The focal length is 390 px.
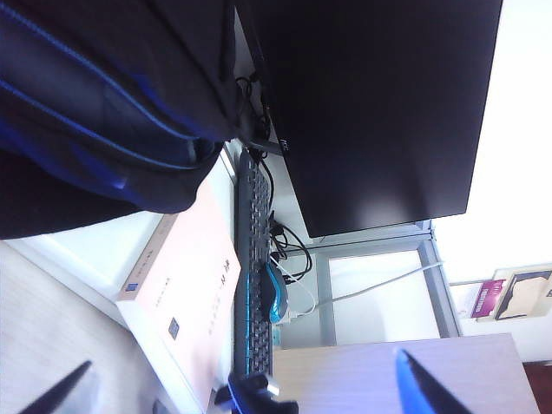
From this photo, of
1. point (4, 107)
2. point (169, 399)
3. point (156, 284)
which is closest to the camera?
point (4, 107)

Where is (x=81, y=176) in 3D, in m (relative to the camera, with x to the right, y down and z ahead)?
(-0.098, -0.015, 0.202)

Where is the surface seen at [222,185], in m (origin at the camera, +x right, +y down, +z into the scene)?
(-0.078, -0.032, 0.577)

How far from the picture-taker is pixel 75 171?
0.198m

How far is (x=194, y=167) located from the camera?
0.283m

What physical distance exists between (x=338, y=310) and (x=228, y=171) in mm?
512

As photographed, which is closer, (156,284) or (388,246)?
(156,284)

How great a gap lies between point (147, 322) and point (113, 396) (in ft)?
0.386

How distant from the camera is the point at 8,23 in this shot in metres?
0.139

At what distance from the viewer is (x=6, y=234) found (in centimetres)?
20.9

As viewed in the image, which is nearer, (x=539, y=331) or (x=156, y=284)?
(x=156, y=284)

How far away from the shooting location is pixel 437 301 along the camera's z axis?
2.969 ft

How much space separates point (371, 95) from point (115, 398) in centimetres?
49.2

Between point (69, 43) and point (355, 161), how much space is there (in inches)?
22.25

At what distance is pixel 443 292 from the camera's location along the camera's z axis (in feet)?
3.005

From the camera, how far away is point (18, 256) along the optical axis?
284 millimetres

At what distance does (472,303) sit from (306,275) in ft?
2.532

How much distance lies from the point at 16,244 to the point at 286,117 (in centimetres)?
42.3

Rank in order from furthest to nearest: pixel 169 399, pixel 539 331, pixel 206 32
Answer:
1. pixel 539 331
2. pixel 169 399
3. pixel 206 32

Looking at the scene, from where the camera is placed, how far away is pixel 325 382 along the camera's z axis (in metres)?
0.754

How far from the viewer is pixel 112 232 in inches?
12.05

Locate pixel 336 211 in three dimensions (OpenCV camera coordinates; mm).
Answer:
(119, 9, 776)
